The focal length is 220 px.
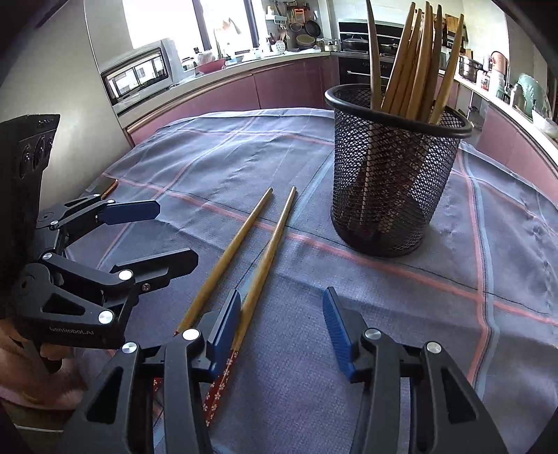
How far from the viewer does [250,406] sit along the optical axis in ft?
0.294

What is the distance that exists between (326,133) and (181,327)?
0.273m

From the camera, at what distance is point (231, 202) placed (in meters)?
0.195

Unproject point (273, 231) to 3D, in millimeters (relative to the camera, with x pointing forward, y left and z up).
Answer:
(165, 4, 8)

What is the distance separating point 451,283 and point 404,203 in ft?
0.235

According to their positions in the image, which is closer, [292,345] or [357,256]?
[292,345]

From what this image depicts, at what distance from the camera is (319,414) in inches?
3.25

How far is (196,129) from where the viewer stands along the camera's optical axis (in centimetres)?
34.1

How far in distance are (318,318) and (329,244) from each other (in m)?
0.055

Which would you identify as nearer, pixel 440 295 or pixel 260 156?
pixel 440 295

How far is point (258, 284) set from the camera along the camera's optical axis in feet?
0.443

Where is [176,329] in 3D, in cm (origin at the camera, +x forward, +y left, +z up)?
(12.0, 6.7, -5.8)

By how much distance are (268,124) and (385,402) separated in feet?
1.133

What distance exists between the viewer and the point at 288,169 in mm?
216

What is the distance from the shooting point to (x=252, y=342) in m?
0.114

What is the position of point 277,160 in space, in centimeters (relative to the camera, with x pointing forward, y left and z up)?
(22.9, 0.2, 9.2)

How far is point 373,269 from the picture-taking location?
0.132 m

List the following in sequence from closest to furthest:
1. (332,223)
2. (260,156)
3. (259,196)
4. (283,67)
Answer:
(332,223), (259,196), (260,156), (283,67)

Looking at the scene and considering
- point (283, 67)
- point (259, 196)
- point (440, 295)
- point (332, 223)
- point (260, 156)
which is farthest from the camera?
point (283, 67)

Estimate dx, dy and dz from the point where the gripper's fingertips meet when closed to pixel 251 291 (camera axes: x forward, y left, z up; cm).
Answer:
(0.3, 1.9, 0.5)

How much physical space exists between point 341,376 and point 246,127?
343 millimetres

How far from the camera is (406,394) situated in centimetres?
7.8

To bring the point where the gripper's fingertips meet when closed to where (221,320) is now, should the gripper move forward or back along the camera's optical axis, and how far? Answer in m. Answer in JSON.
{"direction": "back", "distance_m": 0.041}

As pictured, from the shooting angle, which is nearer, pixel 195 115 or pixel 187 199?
pixel 187 199

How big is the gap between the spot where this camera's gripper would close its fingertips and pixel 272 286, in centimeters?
1.2

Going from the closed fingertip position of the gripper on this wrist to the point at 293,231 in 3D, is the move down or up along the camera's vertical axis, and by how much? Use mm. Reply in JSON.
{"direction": "up", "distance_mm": 44}

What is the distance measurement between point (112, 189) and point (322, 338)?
37.5 centimetres
